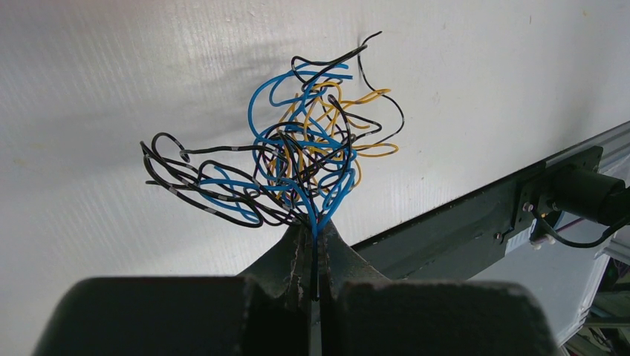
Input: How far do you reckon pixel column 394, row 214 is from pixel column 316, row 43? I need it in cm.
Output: 17.7cm
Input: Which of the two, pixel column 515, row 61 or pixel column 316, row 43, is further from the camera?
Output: pixel column 515, row 61
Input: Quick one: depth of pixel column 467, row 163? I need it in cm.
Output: 33.4cm
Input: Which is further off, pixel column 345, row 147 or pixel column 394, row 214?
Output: pixel column 394, row 214
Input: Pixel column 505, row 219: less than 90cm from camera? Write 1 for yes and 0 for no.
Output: 1
